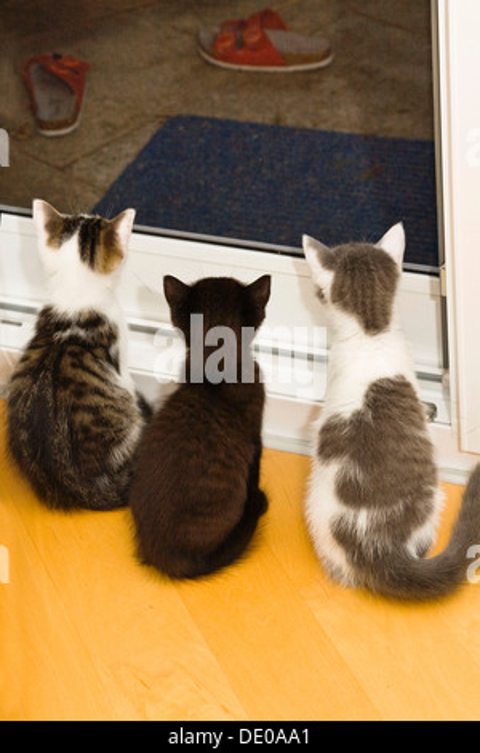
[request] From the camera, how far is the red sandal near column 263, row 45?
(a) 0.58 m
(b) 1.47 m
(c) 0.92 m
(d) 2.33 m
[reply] (d)
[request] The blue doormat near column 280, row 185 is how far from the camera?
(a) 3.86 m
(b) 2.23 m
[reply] (b)
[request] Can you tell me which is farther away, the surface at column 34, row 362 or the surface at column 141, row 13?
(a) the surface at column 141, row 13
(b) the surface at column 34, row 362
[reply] (a)
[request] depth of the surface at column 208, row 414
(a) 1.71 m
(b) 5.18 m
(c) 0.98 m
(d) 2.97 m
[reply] (a)
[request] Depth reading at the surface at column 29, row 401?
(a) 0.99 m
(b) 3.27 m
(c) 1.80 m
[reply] (c)
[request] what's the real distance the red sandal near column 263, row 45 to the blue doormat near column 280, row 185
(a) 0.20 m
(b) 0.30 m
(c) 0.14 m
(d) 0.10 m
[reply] (b)
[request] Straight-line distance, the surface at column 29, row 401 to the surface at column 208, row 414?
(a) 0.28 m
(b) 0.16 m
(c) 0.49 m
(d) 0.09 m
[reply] (a)
